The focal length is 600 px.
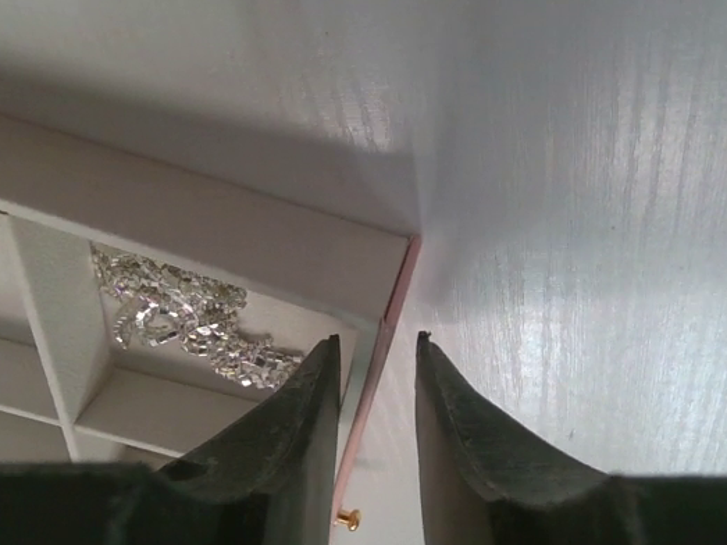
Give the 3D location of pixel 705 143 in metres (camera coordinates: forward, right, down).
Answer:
(0.111, 0.065, -0.024)

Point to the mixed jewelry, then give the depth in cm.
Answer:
(185,316), 17.1 cm

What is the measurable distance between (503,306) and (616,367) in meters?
0.034

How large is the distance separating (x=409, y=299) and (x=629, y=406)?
0.221 feet

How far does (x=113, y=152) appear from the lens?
146mm

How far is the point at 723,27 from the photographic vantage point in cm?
9.8

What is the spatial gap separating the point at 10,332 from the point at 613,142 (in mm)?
194

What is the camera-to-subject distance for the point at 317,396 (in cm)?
10.2

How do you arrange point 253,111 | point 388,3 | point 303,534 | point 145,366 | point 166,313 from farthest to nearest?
point 145,366
point 166,313
point 253,111
point 388,3
point 303,534

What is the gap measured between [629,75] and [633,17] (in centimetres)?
1.0

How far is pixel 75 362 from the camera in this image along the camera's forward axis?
174 mm

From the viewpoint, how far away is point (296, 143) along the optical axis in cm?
13.4

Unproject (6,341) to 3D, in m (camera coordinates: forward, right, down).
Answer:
(0.206, -0.121, 0.023)

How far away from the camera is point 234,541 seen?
0.047 metres

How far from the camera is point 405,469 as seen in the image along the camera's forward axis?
0.205 meters

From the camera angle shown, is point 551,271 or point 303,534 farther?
point 551,271

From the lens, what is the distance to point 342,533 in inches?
9.71

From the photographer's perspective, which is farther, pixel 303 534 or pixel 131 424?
pixel 131 424
